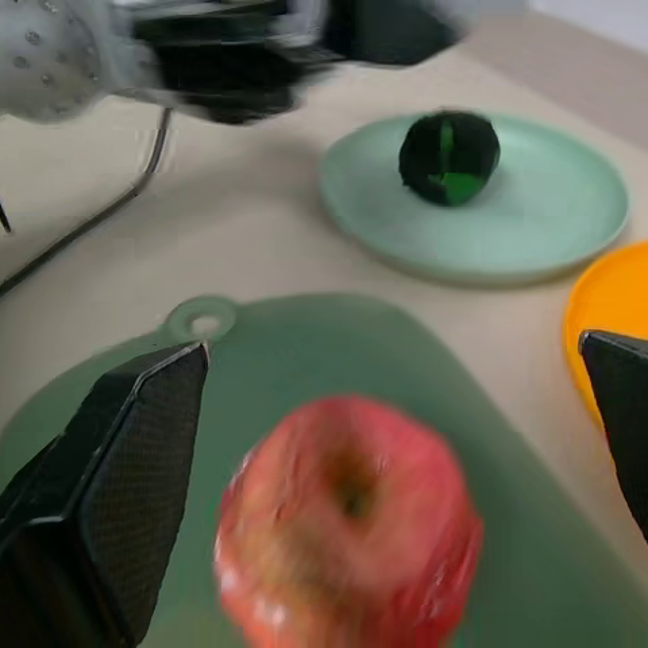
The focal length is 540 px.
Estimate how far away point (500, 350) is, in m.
0.263
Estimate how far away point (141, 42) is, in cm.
21.9
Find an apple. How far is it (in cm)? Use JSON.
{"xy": [348, 533], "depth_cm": 13.9}
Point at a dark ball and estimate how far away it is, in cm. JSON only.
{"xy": [451, 147], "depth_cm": 32.0}
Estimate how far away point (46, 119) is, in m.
0.270
